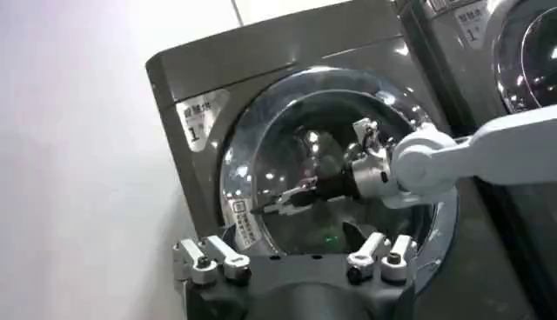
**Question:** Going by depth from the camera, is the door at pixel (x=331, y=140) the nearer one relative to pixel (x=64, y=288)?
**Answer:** Yes

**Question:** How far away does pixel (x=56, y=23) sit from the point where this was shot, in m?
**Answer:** 1.522

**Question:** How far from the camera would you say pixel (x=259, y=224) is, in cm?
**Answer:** 62.1

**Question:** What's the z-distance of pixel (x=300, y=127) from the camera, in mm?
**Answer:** 703

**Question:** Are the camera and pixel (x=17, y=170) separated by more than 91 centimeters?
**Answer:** Yes

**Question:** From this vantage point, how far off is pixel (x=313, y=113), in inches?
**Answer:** 27.5

